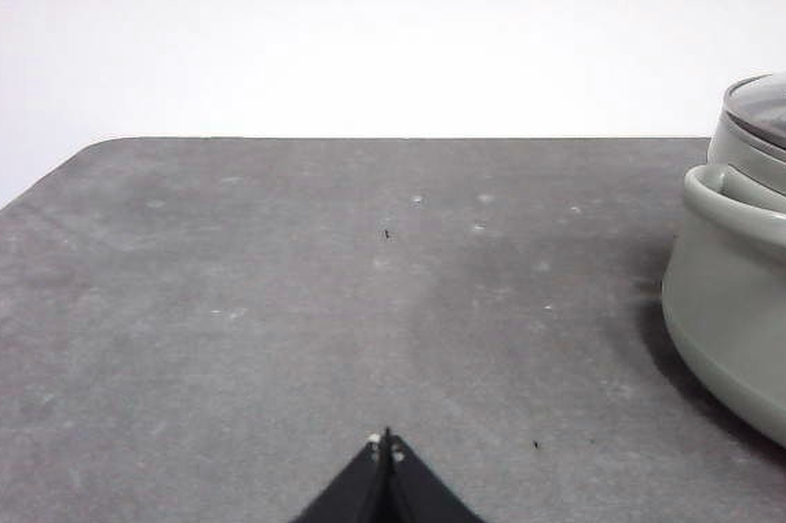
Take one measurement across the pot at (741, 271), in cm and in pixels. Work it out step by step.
Actual size ≈ 17.2 cm
Opposite edges: (739, 83), (739, 414)
Apparent size = 414 - 83 = 331 px
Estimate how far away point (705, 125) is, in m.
0.726
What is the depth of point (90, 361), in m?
0.359
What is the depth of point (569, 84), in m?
0.694
